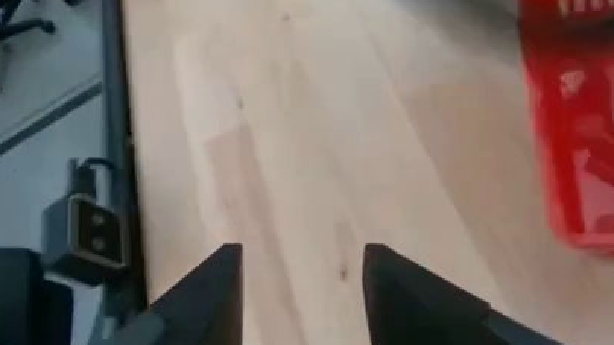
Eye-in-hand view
range to pixel (567,67):
25.3 centimeters
range to pixel (491,98):
27.0 centimeters
range to pixel (22,84):
181.0 centimeters
range to pixel (196,117):
35.1 centimeters
range to pixel (566,76):
25.2 centimeters
range to pixel (552,184):
22.2 centimeters
depth to pixel (464,94):
27.7 centimeters
